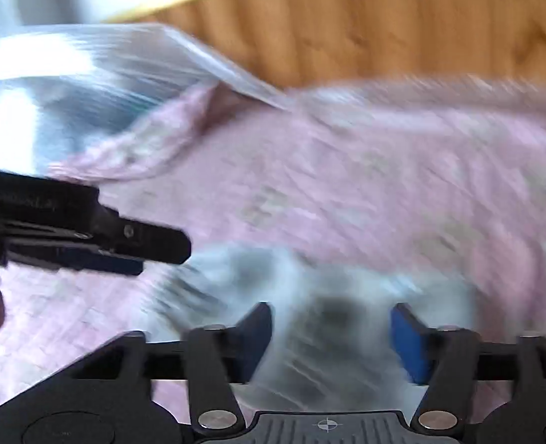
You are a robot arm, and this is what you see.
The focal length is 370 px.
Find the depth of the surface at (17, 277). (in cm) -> 40.9
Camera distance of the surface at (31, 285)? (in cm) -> 38.3
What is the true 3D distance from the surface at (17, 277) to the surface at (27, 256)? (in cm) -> 32.5
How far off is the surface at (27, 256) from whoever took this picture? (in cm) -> 16.8
